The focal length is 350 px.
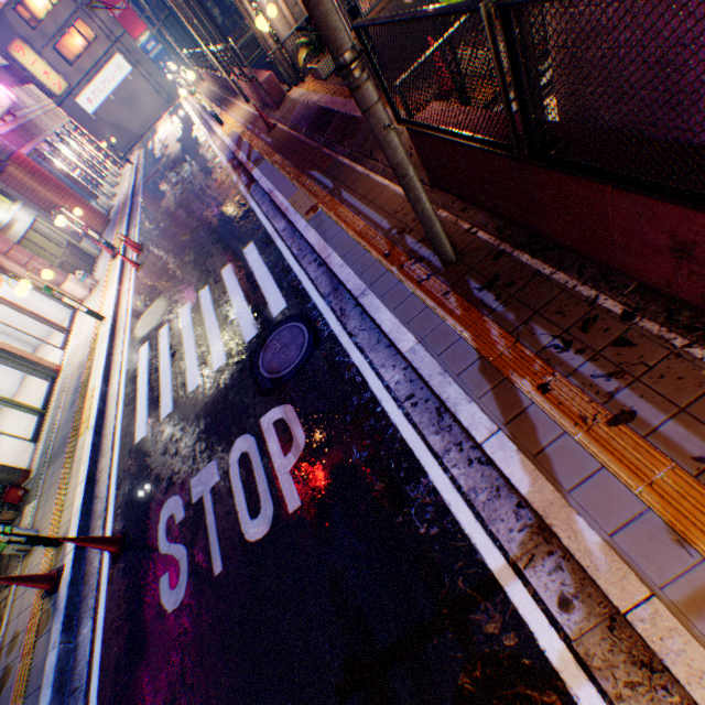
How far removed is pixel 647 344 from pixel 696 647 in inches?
78.4

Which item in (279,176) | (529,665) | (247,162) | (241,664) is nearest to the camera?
(529,665)

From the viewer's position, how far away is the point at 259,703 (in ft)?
10.9

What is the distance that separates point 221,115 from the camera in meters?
18.0

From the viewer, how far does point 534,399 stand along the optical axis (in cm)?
311

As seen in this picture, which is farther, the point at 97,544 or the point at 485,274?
the point at 97,544

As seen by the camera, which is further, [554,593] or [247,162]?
[247,162]

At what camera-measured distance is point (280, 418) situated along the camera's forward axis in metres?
5.06

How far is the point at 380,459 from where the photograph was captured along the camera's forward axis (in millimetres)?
3879

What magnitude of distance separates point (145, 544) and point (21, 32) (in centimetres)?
4675

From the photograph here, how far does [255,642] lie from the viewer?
362 cm

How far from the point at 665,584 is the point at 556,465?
875mm

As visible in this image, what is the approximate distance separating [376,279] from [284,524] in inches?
135

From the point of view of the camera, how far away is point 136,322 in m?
10.3

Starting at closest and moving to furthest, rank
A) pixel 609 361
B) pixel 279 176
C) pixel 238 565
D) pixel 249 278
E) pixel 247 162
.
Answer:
pixel 609 361
pixel 238 565
pixel 249 278
pixel 279 176
pixel 247 162

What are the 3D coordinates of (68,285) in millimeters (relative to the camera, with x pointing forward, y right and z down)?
(13523, -10882, -2557)

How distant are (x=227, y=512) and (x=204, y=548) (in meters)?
0.51

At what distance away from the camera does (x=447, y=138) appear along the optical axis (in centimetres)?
386

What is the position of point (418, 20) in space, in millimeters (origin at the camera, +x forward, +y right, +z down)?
(2982, 555, -2810)

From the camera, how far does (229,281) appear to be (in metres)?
8.23

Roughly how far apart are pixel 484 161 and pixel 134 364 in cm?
885

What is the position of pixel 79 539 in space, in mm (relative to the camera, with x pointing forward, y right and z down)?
(5148, -3982, 2727)

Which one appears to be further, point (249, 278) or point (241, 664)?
point (249, 278)
